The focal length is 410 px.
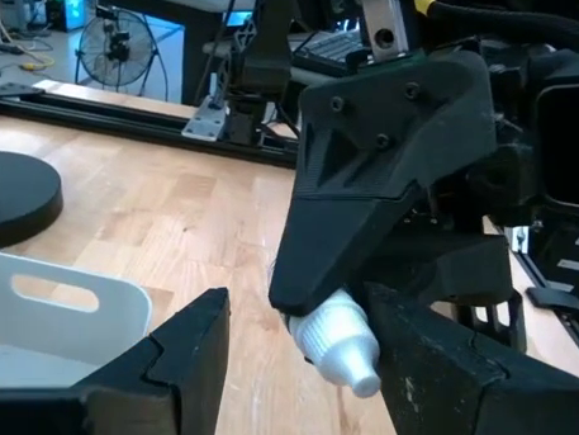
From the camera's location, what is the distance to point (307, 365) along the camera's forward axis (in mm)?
318

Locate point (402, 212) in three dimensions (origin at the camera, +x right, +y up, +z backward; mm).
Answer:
(30, 1, -115)

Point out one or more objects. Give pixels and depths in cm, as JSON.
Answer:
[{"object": "white bottle", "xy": [336, 343], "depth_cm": 9.3}]

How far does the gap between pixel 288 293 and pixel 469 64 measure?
0.075m

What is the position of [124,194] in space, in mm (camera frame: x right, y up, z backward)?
(-193, 27, -465)

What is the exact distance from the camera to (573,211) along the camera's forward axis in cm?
14.4

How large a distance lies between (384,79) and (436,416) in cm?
8.9

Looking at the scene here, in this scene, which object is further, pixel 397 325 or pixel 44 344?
pixel 44 344

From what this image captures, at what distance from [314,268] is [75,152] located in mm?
517

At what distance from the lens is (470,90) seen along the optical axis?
4.36 inches

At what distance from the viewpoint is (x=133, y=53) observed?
3098 mm

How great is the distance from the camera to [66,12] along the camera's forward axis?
4.128m

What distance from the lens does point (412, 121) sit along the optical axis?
121 mm

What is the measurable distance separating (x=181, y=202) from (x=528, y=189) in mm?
391

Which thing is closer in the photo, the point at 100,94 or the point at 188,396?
the point at 188,396

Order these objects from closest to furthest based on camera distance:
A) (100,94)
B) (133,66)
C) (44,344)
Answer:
(44,344), (100,94), (133,66)

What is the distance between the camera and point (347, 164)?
13.1 centimetres

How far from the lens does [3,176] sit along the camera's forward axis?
0.394 meters
